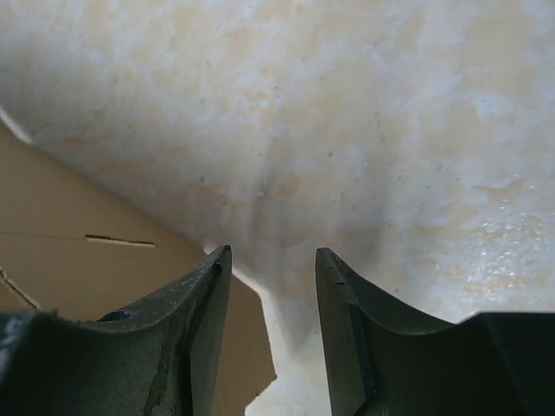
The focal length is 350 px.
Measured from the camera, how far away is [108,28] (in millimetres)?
332

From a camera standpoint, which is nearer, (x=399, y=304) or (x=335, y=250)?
(x=399, y=304)

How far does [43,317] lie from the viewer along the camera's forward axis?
35 millimetres

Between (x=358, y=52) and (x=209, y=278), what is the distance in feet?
0.681

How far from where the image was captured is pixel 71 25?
35.1 centimetres

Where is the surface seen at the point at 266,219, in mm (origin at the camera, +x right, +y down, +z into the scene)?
(-9, 9, 273)

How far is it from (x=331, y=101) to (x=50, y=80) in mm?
309

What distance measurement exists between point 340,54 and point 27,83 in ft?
1.141

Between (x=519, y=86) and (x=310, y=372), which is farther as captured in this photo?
(x=310, y=372)

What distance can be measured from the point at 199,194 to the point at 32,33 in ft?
0.916

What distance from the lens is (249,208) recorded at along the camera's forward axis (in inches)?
10.96

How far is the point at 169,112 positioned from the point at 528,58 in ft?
0.878

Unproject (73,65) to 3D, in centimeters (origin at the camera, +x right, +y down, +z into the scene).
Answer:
(-21.0, -14.7, 35.1)

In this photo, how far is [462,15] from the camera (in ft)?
0.719

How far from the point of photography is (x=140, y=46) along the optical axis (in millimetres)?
318

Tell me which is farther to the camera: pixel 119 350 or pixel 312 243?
pixel 312 243

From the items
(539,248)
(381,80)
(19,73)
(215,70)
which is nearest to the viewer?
(539,248)

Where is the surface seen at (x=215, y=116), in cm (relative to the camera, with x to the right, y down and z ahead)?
(-5.2, -7.7, 28.9)

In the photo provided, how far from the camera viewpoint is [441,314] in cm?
22.7

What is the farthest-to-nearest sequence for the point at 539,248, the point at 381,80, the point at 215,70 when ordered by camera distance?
the point at 215,70, the point at 381,80, the point at 539,248

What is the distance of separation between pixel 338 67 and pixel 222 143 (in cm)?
10.9

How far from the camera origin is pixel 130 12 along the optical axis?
32.2cm

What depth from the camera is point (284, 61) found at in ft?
0.870
